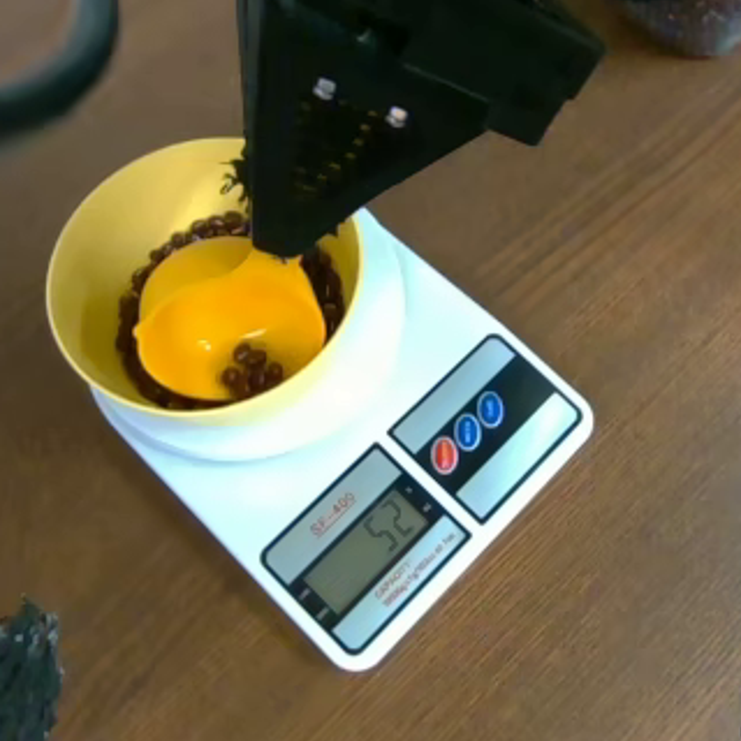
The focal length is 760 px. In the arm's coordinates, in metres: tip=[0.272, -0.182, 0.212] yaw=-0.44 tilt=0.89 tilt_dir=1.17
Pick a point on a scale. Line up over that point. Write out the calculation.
Scale: pixel (355, 522)
Going straight down, the gripper lands at: (437, 719)
Error right in the image ≈ -0.033 m
Error up in the image ≈ 0.074 m
Image right, in the arm's axes = (cos(yaw), sin(yaw)) = (cos(-0.44), sin(-0.44)) = (0.905, -0.426)
Image up, in the arm's axes = (-sin(yaw), cos(yaw)) = (0.426, 0.905)
Move = error right × image right + error up × image up = -0.033 × (0.905, -0.426) + 0.074 × (0.426, 0.905) = (0.002, 0.081) m
New position = tip + move = (0.272, -0.182) + (0.002, 0.081) = (0.274, -0.101) m
Length of the move = √(0.002² + 0.081²) = 0.081 m
Lined up already (within 0.02 m)? 0.081 ≥ 0.02, so no
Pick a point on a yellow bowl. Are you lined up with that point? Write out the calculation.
Yellow bowl: pixel (160, 193)
Going straight down, the gripper lands at: (437, 719)
Error right in the image ≈ -0.112 m
Error up in the image ≈ 0.198 m
Image right, in the arm's axes = (cos(yaw), sin(yaw)) = (cos(-0.44), sin(-0.44)) = (0.905, -0.426)
Image up, in the arm's axes = (-sin(yaw), cos(yaw)) = (0.426, 0.905)
Move = error right × image right + error up × image up = -0.112 × (0.905, -0.426) + 0.198 × (0.426, 0.905) = (-0.017, 0.227) m
New position = tip + move = (0.272, -0.182) + (-0.017, 0.227) = (0.255, 0.045) m
Length of the move = √((-0.017)² + 0.227²) = 0.228 m
Lined up (within 0.02 m)? 0.228 ≥ 0.02, so no
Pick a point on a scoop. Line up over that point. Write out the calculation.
Scoop: pixel (211, 309)
Going straight down, the gripper lands at: (437, 719)
Error right in the image ≈ -0.076 m
Error up in the image ≈ 0.129 m
Image right, in the arm's axes = (cos(yaw), sin(yaw)) = (cos(-0.44), sin(-0.44)) = (0.905, -0.426)
Image up, in the arm's axes = (-sin(yaw), cos(yaw)) = (0.426, 0.905)
Move = error right × image right + error up × image up = -0.076 × (0.905, -0.426) + 0.129 × (0.426, 0.905) = (-0.014, 0.149) m
New position = tip + move = (0.272, -0.182) + (-0.014, 0.149) = (0.258, -0.033) m
Length of the move = √((-0.014)² + 0.149²) = 0.150 m
Lined up already (within 0.02 m)? 0.150 ≥ 0.02, so no
